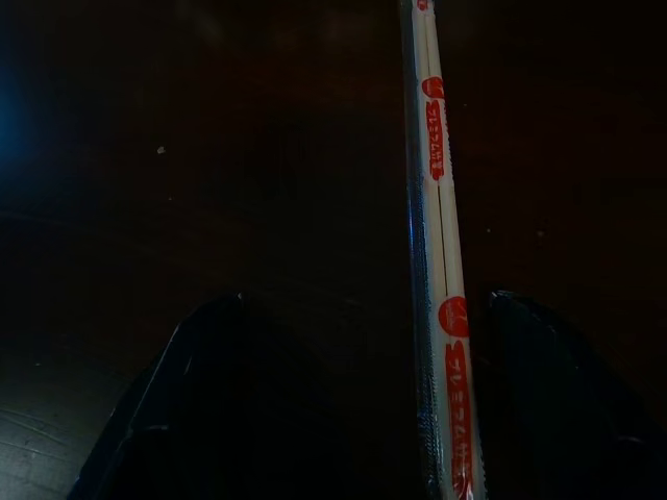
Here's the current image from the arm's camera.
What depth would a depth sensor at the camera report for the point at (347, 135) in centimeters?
13.1 cm.
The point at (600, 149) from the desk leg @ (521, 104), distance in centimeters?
I don't see any desk leg in this image.
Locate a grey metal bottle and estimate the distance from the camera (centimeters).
There isn't a grey metal bottle in this view.
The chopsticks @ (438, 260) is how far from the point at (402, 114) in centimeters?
4.9 cm
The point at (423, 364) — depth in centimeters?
Around 9.9 cm.
